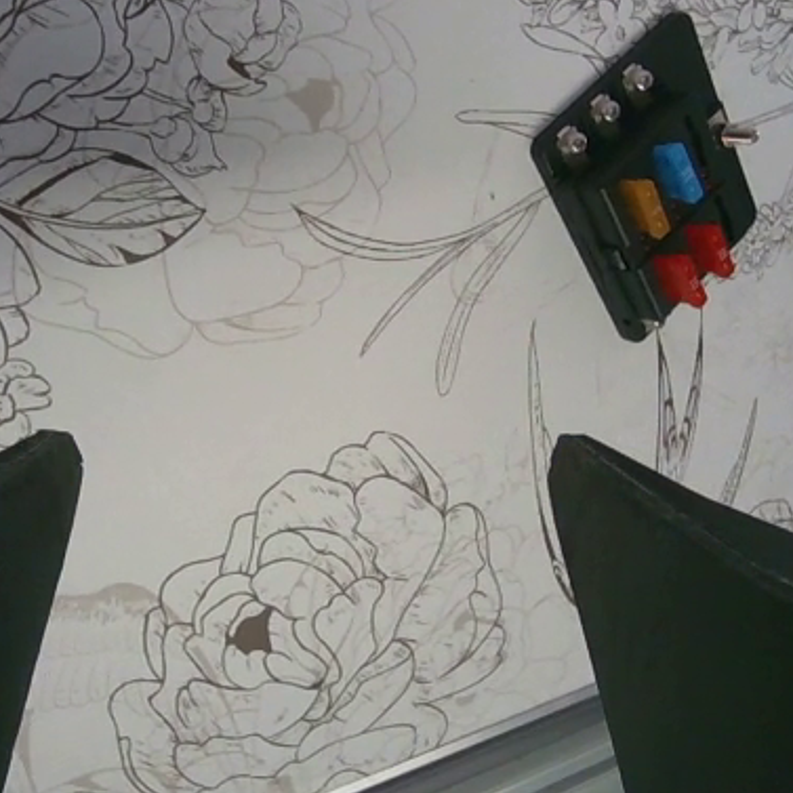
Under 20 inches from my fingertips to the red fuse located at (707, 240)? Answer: Yes
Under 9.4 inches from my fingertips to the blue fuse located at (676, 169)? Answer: Yes
